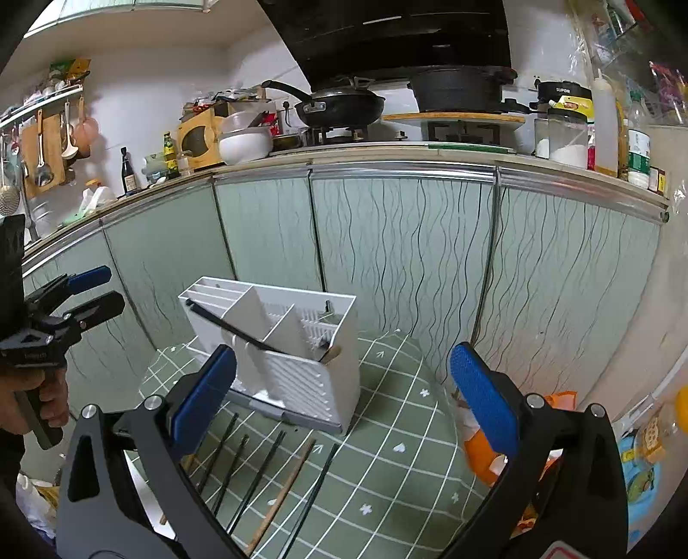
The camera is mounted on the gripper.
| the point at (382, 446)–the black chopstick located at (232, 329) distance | 9.7in |
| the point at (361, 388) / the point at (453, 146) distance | 19.8in |
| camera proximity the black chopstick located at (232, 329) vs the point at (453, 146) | the black chopstick located at (232, 329) |
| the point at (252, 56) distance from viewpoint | 43.8in |
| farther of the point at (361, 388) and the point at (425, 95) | the point at (425, 95) |
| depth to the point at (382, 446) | 11.7in |
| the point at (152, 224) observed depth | 27.3in |
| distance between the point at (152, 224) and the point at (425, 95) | 36.9in |
